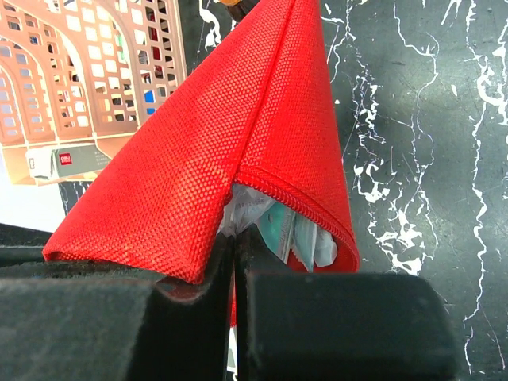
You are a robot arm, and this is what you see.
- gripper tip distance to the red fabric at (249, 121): 67 millimeters
